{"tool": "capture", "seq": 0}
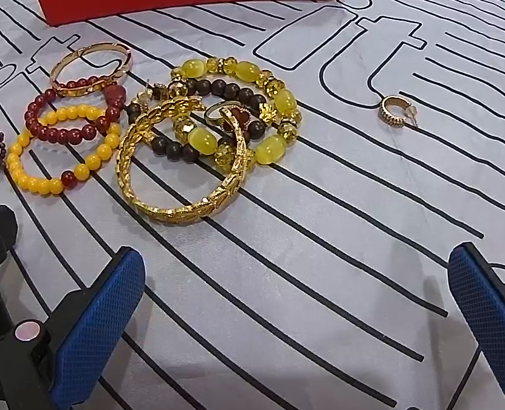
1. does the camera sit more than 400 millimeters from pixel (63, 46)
no
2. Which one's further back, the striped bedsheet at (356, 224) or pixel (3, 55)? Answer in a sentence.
Of the pair the striped bedsheet at (356, 224) and pixel (3, 55), the one farther out is pixel (3, 55).
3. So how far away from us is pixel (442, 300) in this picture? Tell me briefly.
The image puts pixel (442, 300) at a depth of 120 millimeters.
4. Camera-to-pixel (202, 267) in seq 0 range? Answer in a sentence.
Seen from the camera, pixel (202, 267) in seq 0 lies at a depth of 139 millimeters.
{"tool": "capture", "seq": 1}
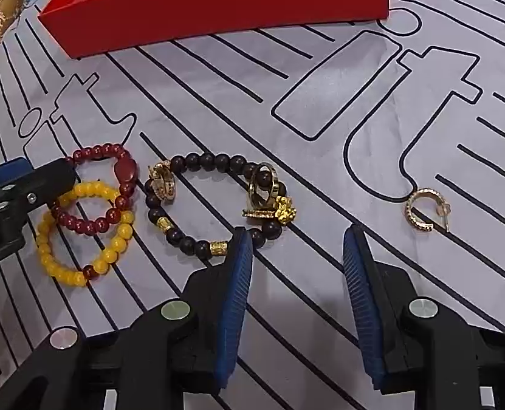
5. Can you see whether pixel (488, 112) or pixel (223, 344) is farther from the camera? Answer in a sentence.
Of pixel (488, 112) and pixel (223, 344), the more remote from the camera is pixel (488, 112).
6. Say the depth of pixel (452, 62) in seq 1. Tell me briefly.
The depth at pixel (452, 62) in seq 1 is 163 millimeters.
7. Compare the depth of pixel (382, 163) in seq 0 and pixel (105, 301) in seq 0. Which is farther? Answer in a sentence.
Ranking pixel (382, 163) in seq 0 and pixel (105, 301) in seq 0 by depth, the farther comes out as pixel (382, 163) in seq 0.
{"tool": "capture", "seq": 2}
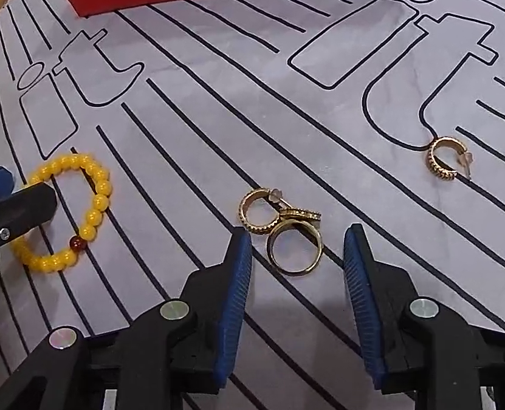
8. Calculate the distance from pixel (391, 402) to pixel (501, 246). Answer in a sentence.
Measured in 3D, the distance from pixel (391, 402) to pixel (501, 246) is 67 millimeters.
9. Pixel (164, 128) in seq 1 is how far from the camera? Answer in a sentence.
From the look of it, pixel (164, 128) in seq 1 is 201 millimeters from the camera.
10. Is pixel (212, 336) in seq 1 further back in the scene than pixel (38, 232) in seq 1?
no
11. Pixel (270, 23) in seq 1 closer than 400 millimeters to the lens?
yes
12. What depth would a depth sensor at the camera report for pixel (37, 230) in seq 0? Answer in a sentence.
In camera coordinates, pixel (37, 230) in seq 0 has a depth of 153 millimeters.
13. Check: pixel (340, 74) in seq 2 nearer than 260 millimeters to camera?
yes
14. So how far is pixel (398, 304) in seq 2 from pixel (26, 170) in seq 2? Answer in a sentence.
Measured point to point, pixel (398, 304) in seq 2 and pixel (26, 170) in seq 2 are 201 millimeters apart.
